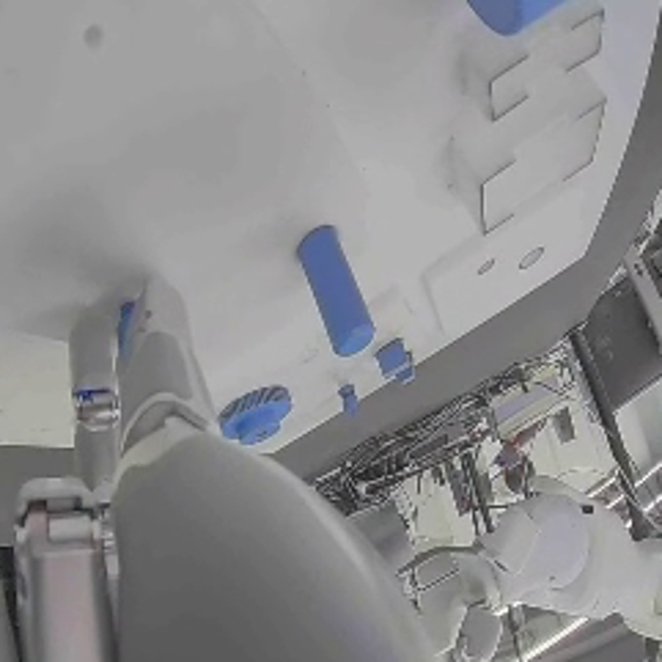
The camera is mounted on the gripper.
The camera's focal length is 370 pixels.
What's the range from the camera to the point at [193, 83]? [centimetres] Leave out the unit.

8.6

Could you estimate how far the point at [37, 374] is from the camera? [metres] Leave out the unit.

0.131

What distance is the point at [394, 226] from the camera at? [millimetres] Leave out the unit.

179

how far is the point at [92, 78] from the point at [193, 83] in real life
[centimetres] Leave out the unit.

2.5

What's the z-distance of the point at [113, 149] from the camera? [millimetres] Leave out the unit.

86

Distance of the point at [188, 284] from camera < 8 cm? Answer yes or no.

No.

